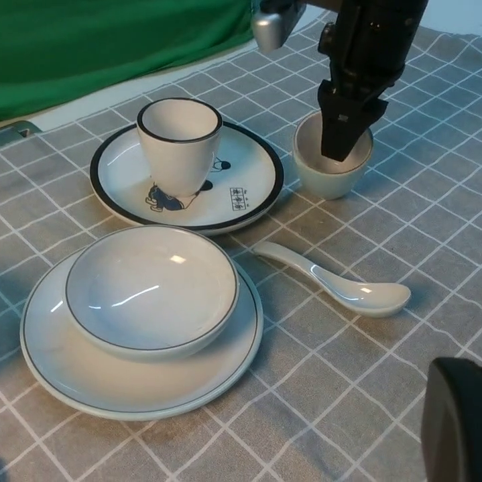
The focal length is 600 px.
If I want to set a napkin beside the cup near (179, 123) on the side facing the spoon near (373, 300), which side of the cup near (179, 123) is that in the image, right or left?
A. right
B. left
A
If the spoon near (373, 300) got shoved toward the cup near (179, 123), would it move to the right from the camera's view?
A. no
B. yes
A
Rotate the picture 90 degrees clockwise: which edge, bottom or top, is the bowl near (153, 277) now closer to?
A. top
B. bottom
A
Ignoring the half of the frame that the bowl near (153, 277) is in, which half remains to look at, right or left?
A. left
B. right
B
